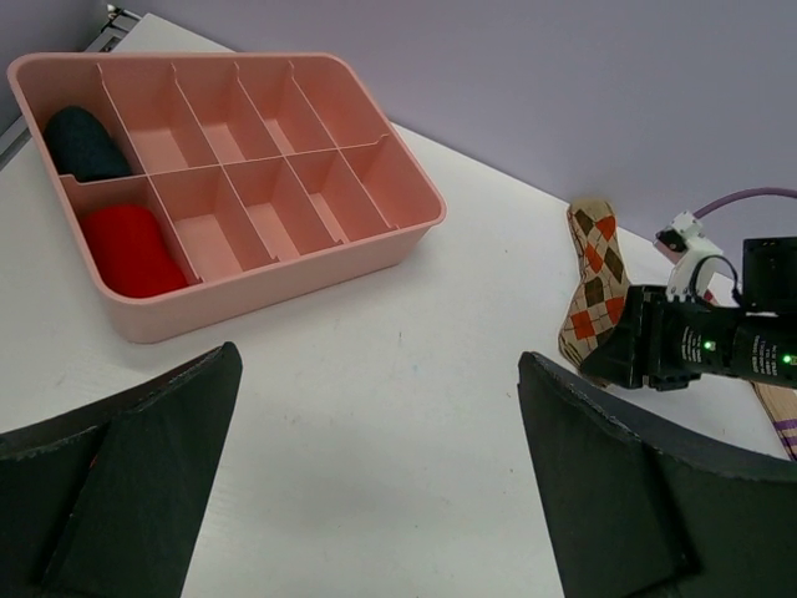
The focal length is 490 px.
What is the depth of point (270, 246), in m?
0.457
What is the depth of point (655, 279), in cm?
70.3
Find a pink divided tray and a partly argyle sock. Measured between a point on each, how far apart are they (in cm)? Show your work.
Pink divided tray: pixel (283, 189), depth ≈ 45.9 cm
Partly argyle sock: pixel (599, 298), depth ≈ 61.2 cm
Offset in the image plane ≈ 37.6 cm
Depth offset = 61.2 − 45.9 = 15.3 cm
Total distance = √(offset in the image plane² + depth offset²) = √(37.6² + 15.3²) = 40.6 cm
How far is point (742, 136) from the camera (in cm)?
59.2
